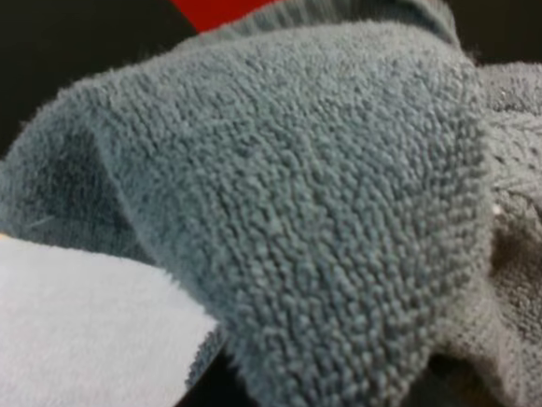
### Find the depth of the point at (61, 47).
The depth is 64.6 centimeters.

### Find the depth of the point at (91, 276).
The depth is 50.4 centimeters.

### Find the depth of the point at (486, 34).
The depth is 59.9 centimeters.

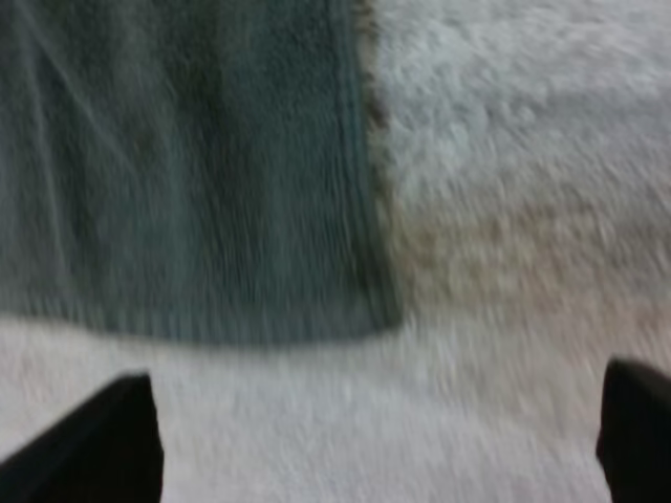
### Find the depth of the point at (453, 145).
The depth is 15.9 centimeters.

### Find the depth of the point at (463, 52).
The depth is 15.3 centimeters.

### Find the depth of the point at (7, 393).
The depth is 31.2 centimeters.

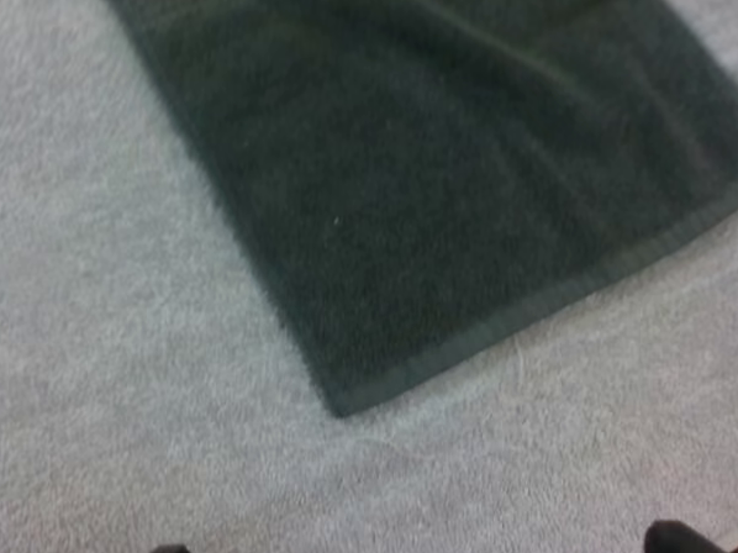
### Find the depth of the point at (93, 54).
The depth is 36.6 centimeters.

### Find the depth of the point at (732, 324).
The depth is 37.8 centimeters.

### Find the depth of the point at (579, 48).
The depth is 40.9 centimeters.

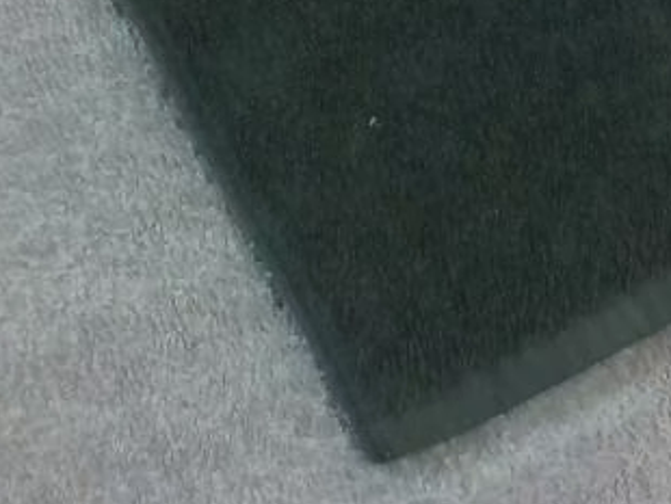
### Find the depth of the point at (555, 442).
The depth is 33.8 centimeters.

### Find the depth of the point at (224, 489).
The depth is 32.6 centimeters.

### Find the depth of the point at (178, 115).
The depth is 35.6 centimeters.

